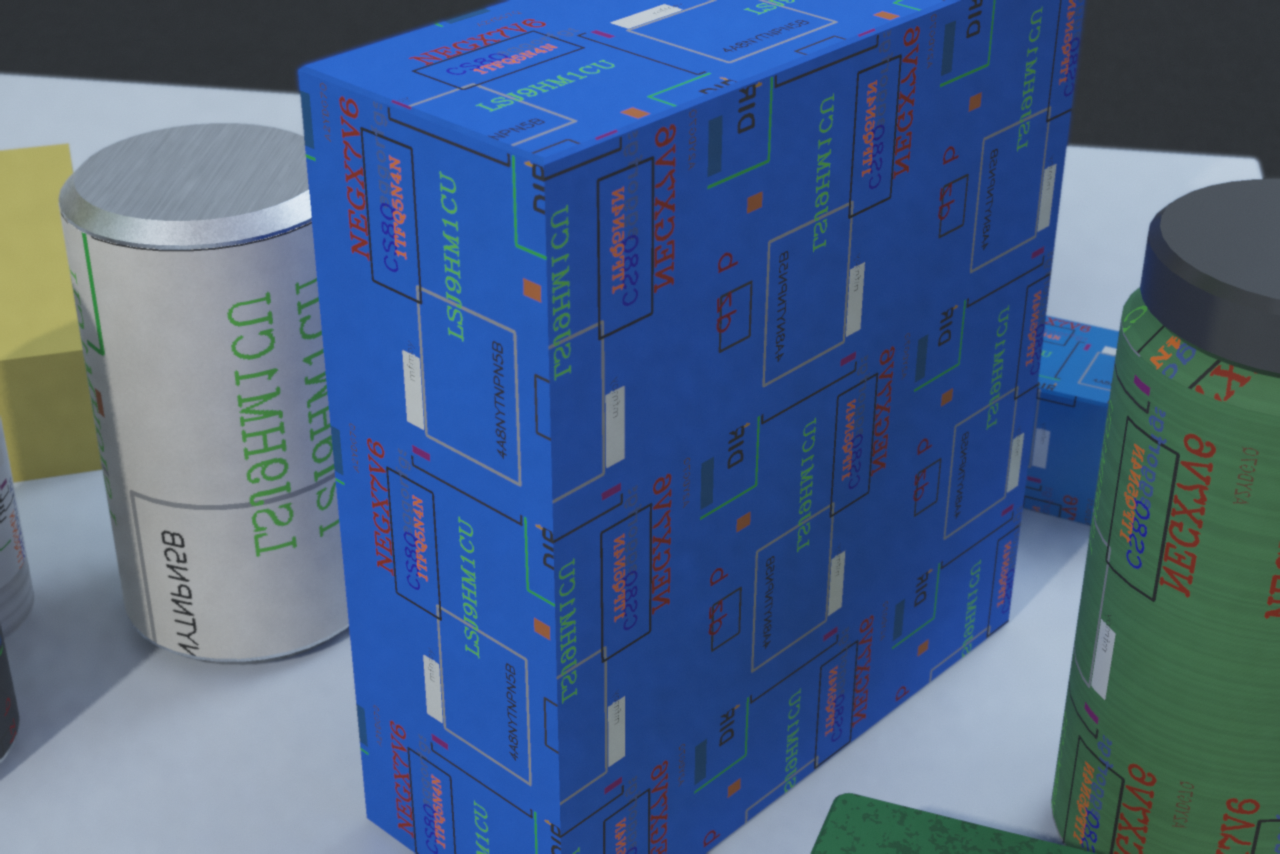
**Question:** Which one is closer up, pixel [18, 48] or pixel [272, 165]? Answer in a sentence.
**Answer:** Between pixel [18, 48] and pixel [272, 165], the one that comes first in depth is pixel [272, 165].

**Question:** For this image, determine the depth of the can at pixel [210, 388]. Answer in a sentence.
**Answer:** Looking through the camera, the can at pixel [210, 388] is about 44.1 cm away.

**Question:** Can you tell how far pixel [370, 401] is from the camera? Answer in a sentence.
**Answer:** The camera is separated from pixel [370, 401] by 37.0 cm.

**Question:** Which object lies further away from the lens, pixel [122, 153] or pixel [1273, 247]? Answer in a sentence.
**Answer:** From the camera's viewpoint, the farther of pixel [122, 153] and pixel [1273, 247] is pixel [122, 153].

